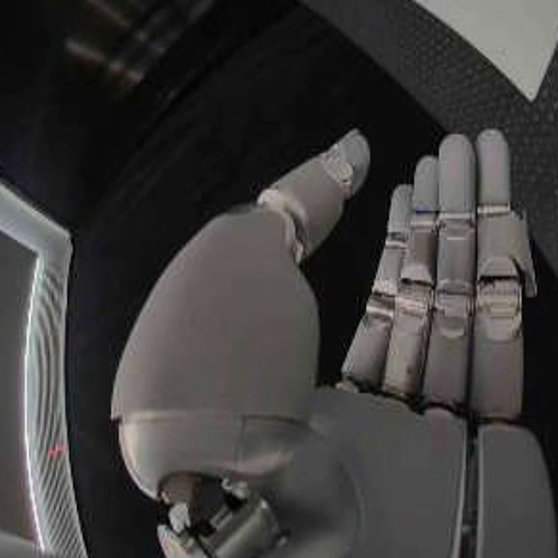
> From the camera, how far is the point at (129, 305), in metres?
1.226 m
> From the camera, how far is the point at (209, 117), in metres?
1.343 m
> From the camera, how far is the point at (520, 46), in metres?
0.112 m
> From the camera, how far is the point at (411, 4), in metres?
0.207 m
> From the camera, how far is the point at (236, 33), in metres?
1.396 m
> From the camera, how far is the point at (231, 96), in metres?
1.326 m
